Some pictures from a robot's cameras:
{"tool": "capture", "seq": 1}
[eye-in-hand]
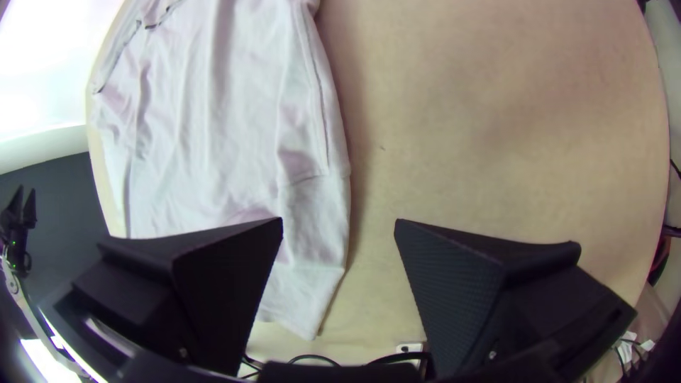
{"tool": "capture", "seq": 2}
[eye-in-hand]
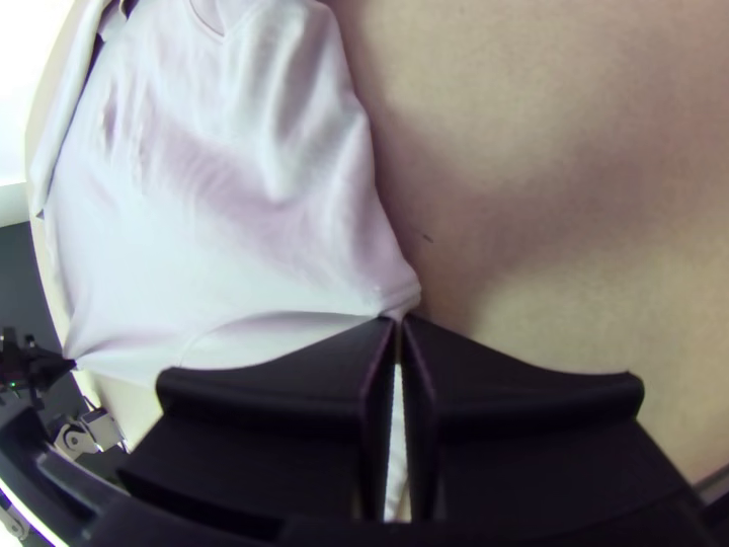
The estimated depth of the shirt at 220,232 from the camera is 15.3 cm.
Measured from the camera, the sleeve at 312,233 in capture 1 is 18.4 cm away.
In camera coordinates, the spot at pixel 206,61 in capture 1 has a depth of 19.9 cm.
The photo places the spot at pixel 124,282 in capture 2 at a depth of 22.6 cm.
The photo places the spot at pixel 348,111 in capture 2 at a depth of 11.4 cm.
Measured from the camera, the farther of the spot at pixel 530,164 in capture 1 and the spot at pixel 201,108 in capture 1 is the spot at pixel 201,108 in capture 1.
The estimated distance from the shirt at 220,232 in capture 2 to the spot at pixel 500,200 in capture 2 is 12.2 cm.
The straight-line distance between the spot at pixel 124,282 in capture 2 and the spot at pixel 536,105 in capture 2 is 28.5 cm.
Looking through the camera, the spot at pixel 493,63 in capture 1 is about 11.8 cm away.
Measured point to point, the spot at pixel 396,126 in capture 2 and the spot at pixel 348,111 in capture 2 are 1.8 cm apart.
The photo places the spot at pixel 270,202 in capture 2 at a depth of 13.7 cm.
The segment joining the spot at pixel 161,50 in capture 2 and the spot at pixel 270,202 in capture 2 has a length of 13.5 cm.
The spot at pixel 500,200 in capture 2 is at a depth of 10.6 cm.
